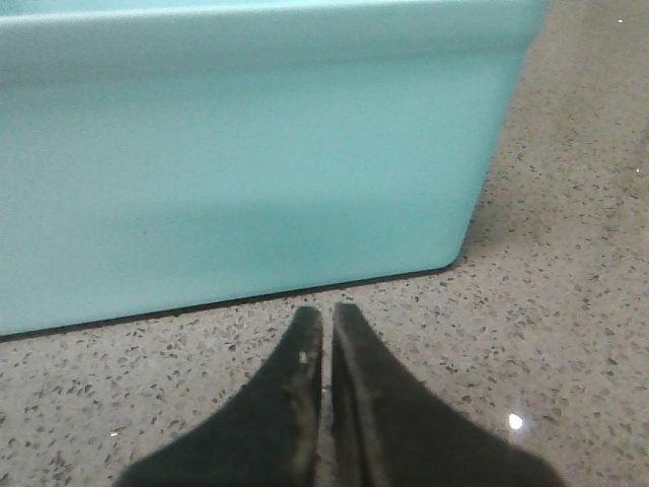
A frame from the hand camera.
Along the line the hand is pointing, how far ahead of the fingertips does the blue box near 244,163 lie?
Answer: approx. 44 millimeters
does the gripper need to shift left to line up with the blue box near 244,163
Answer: yes
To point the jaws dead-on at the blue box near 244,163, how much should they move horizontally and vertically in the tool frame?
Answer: left by 22 millimeters, up by 37 millimeters
